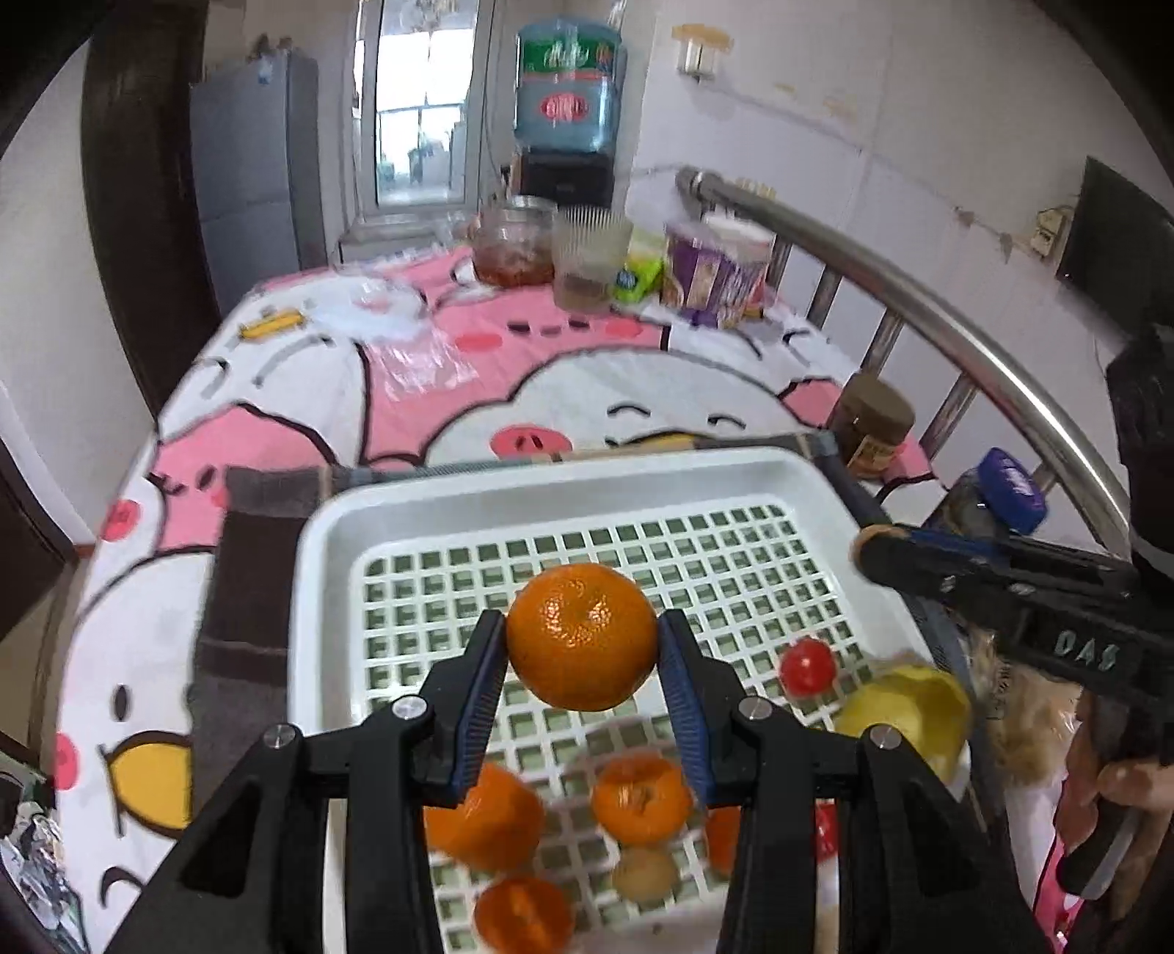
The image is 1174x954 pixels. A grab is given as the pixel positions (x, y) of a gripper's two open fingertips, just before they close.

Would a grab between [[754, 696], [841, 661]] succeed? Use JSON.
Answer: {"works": true}

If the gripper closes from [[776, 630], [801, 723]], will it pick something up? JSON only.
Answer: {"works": true}

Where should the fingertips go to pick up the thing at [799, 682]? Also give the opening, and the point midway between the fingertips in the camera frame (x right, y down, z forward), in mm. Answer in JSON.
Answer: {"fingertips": [[773, 634], [826, 713]], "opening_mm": 52, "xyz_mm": [112, 86, 199]}

